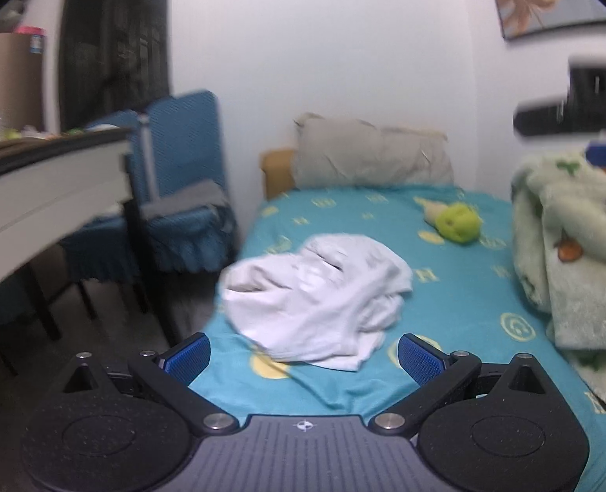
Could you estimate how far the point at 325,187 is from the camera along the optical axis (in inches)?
45.90

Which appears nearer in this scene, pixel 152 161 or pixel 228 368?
pixel 228 368

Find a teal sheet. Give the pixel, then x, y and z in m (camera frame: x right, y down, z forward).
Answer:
(451, 291), at (0.271, 0.079, 0.480)

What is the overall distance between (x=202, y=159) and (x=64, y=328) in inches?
43.19

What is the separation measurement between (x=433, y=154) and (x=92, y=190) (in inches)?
47.50

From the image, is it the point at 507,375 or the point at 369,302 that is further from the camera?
the point at 369,302

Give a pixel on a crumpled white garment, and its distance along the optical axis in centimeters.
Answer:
(318, 295), 41.7 centimeters

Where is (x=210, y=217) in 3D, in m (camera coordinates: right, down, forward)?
(-0.329, -0.103, 1.010)

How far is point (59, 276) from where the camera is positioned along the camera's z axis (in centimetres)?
128.8

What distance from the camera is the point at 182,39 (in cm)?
109.1

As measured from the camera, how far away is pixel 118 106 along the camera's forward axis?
4.214 feet

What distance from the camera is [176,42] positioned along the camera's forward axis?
109.3cm

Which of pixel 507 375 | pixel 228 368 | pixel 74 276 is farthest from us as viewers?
pixel 74 276

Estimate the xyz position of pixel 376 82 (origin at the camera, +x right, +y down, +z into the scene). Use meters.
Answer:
(0.341, -0.770, 1.188)

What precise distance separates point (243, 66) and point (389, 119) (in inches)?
28.56

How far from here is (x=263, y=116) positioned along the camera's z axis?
1.259 meters

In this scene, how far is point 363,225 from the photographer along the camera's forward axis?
0.809 m

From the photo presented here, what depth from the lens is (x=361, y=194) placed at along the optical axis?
1082 mm

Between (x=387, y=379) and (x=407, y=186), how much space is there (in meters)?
0.942
